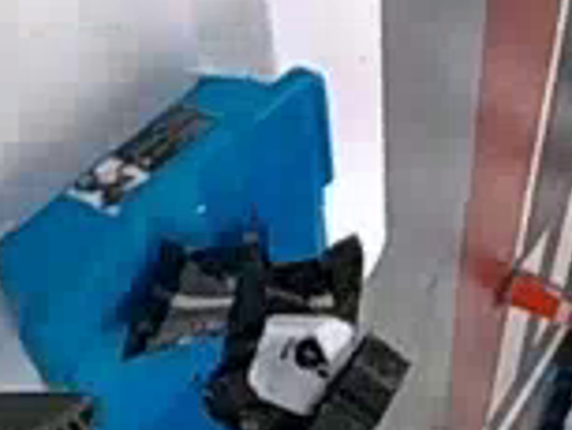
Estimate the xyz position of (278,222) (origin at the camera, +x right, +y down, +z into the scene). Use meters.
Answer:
(-0.004, 0.005, 0.637)

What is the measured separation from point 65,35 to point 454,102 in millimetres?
2776

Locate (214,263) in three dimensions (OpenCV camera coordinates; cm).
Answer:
(-4.9, 3.4, 60.0)

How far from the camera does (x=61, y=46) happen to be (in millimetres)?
438

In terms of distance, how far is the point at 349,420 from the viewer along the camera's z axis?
1.545 ft

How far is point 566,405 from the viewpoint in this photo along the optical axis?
7612mm

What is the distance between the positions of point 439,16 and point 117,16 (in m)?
2.33

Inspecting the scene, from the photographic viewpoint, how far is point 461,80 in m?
3.02

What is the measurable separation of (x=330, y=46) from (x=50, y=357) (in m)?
0.34

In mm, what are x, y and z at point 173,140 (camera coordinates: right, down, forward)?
(-63, -44, 481)

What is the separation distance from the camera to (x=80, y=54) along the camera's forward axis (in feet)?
1.48

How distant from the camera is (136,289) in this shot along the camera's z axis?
0.56 metres

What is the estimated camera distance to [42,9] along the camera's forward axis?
41.8 cm

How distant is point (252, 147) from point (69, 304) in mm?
210

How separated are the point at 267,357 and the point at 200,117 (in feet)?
0.48

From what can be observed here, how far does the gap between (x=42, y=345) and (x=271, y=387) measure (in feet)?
0.44

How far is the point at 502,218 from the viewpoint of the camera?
433.3 centimetres

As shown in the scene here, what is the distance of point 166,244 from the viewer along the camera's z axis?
1.862 ft
